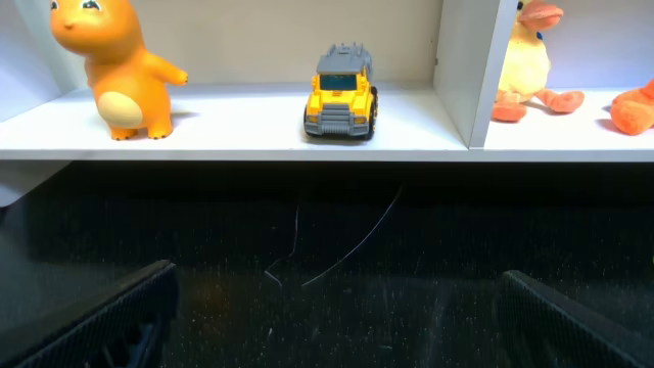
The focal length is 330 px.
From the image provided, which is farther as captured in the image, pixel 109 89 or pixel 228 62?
pixel 228 62

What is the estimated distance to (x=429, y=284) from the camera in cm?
28.0

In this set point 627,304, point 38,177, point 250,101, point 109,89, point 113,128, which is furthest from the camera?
point 38,177

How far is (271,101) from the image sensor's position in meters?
0.410

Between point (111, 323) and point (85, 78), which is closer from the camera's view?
point (111, 323)

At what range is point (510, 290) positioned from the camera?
0.092 m

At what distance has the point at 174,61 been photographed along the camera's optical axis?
1.526 feet

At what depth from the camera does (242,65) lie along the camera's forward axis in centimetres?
45.9

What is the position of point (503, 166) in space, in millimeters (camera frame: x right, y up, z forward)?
(239, 24, 429)

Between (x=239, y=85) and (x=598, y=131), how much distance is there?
1.356ft

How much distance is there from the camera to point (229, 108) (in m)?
0.397

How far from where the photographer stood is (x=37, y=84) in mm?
446

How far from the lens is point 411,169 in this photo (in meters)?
0.433

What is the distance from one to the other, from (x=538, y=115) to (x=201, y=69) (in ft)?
1.382

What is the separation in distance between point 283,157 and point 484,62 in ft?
0.598

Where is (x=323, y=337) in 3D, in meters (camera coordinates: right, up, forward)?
(0.003, -0.114, 0.245)

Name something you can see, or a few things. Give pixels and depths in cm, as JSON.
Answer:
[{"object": "yellow truck", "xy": [342, 91], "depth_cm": 28.6}]

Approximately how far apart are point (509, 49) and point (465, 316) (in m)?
0.254
